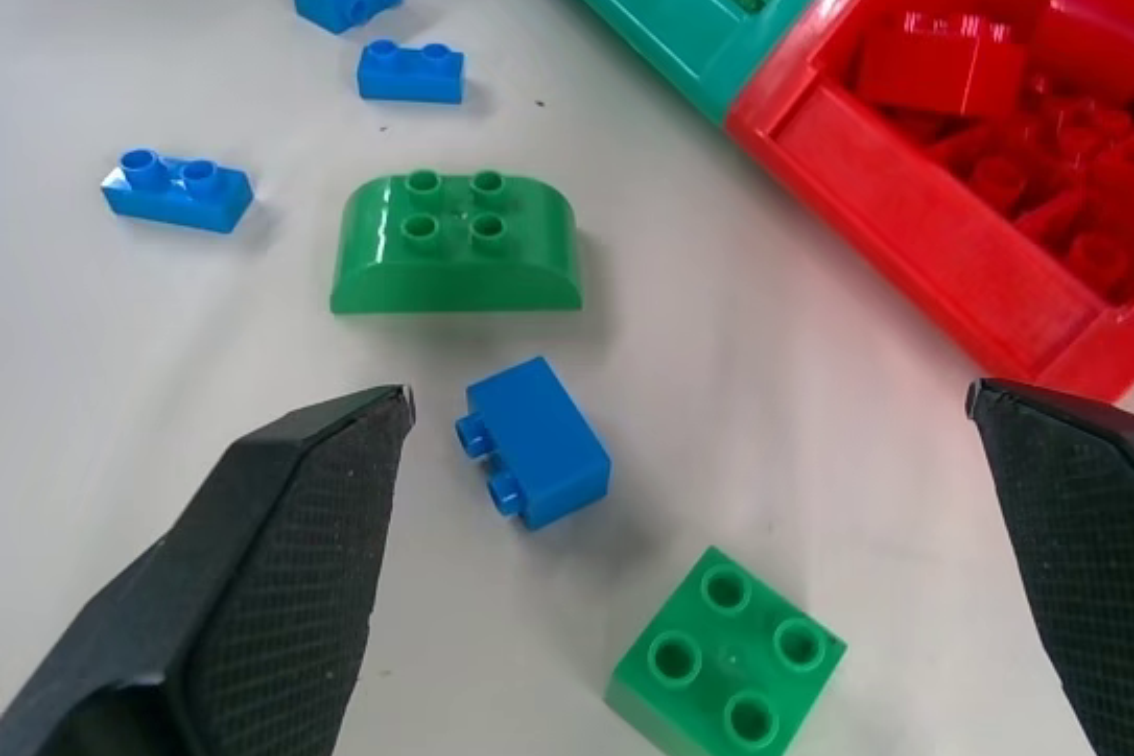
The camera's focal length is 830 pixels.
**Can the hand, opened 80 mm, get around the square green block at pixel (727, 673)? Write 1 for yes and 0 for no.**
1

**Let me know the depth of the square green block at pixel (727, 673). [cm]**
14.7 cm

